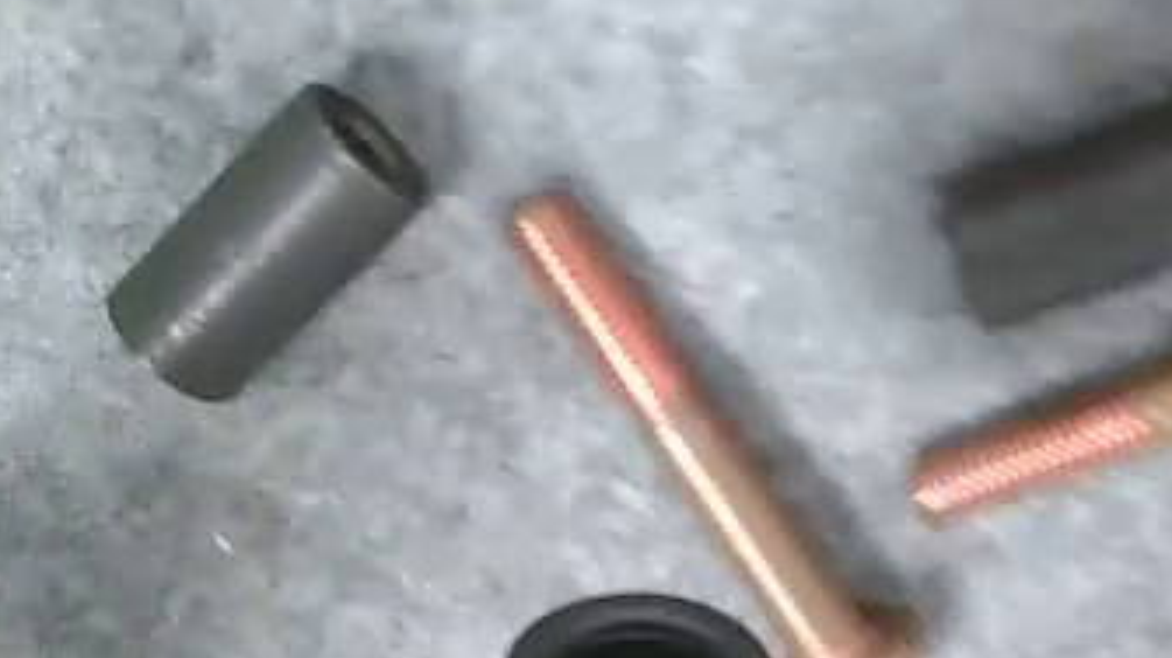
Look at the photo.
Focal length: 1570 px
Question: Splitting the picture with one vertical line so the long bolt at pixel column 690, row 435 and the flat-lying sleeve at pixel column 1110, row 201 land on different sides, which side gets the long bolt at pixel column 690, row 435: left or right?
A. left
B. right
Answer: A. left

Question: Hauling the long bolt at pixel column 690, row 435 over to the flat-lying sleeve at pixel column 1110, row 201, which side of the long bolt at pixel column 690, row 435 is the trailing side, left or right?
A. right
B. left
Answer: B. left

